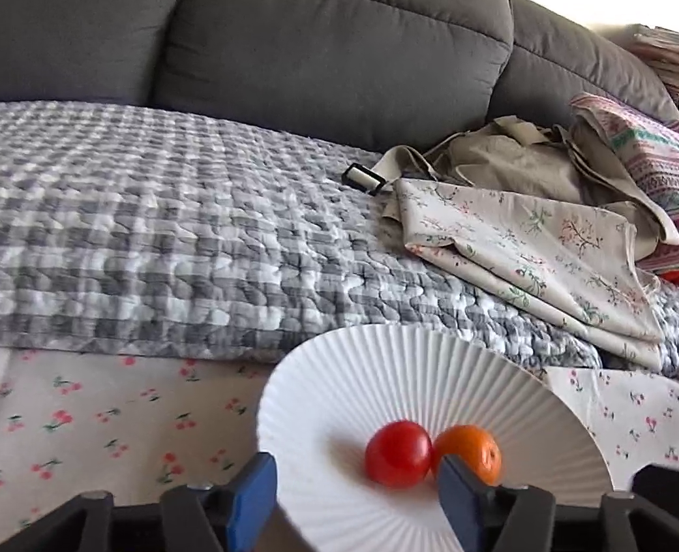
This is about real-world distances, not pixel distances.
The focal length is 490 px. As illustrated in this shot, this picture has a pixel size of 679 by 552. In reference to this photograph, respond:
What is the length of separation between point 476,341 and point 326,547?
0.232m

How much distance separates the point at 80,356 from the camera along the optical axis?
0.283 m

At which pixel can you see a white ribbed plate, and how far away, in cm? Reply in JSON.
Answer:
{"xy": [364, 367], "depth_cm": 30.6}

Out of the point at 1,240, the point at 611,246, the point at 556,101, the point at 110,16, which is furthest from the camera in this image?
the point at 556,101

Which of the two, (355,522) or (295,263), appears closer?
(355,522)

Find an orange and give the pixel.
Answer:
(470,452)

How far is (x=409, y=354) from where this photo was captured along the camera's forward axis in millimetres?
326

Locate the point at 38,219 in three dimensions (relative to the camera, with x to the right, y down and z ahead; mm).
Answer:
(-220, -49, 307)

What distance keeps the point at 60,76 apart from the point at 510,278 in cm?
73.2

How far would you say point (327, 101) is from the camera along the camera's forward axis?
746 millimetres

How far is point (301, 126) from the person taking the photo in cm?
75.6

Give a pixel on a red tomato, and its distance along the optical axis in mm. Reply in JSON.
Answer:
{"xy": [398, 453], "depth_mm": 241}

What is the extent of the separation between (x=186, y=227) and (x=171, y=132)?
327 mm

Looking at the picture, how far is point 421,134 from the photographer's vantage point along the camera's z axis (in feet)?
2.574

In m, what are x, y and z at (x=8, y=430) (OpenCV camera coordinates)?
(-0.192, 0.080, 0.221)

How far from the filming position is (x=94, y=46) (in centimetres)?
66.3

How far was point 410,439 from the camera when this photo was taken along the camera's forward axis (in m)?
0.246

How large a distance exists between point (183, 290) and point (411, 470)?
7.38 inches

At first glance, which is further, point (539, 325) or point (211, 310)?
point (539, 325)

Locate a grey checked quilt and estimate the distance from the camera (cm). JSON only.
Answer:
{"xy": [103, 236], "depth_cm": 31.7}

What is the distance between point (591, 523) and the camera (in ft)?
0.259
